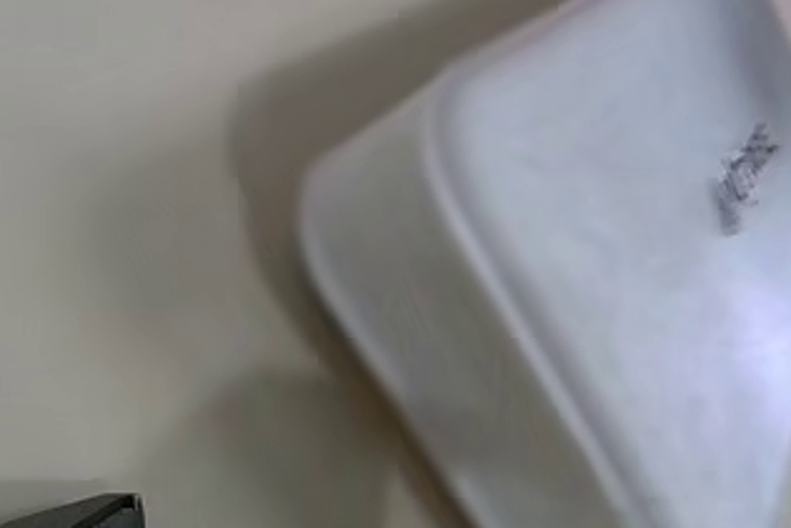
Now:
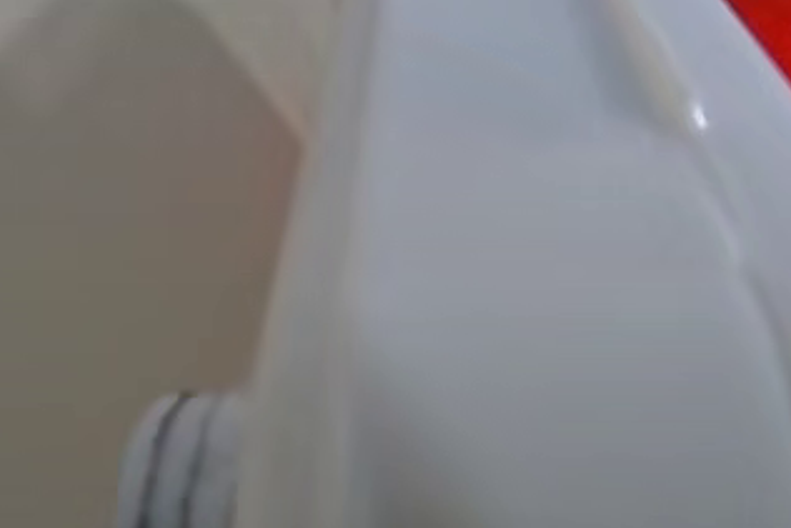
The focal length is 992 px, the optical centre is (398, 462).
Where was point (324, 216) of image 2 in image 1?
moved
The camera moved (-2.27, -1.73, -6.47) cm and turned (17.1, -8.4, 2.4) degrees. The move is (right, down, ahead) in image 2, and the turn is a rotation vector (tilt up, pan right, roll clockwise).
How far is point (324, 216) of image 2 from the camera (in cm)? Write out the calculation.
Match in image 1: it moved, so can't triangulate
Estimated depth ~ 7.9 cm
